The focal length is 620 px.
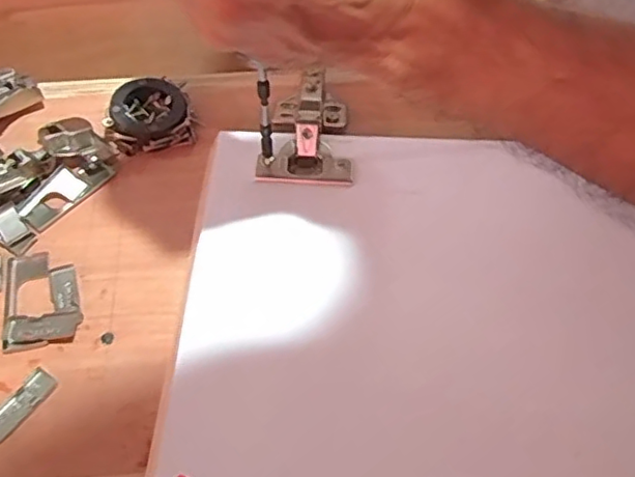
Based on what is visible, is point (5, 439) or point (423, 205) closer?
point (5, 439)

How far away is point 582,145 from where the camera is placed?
243 mm

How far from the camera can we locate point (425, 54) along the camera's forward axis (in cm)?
25.4

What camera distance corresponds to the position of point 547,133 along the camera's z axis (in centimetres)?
24.8

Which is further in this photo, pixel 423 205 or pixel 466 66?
pixel 423 205

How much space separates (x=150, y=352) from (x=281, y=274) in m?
0.084

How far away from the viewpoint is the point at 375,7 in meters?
0.246

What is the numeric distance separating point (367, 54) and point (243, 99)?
22.2cm

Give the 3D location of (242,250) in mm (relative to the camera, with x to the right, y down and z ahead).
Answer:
(-43, 7, 359)

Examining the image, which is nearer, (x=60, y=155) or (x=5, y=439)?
(x=5, y=439)

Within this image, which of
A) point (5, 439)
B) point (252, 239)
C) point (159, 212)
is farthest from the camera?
point (159, 212)

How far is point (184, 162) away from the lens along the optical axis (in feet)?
1.412

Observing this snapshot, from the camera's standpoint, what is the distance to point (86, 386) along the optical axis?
328mm

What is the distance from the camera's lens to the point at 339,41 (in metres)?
0.255

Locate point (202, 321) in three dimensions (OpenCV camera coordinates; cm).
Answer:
(-6.1, 4.5, 32.9)

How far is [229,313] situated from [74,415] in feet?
0.310

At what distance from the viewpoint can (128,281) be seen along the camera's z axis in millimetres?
367

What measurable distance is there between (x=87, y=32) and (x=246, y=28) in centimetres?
62.3

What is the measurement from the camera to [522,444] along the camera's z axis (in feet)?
0.977

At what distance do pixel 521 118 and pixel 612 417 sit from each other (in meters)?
0.154

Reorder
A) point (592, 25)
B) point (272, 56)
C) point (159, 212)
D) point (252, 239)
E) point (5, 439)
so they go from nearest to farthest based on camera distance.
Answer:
point (592, 25)
point (272, 56)
point (5, 439)
point (252, 239)
point (159, 212)

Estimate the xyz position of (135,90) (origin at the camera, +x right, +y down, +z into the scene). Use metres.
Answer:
(-0.127, -0.103, 0.430)

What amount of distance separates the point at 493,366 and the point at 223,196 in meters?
0.185
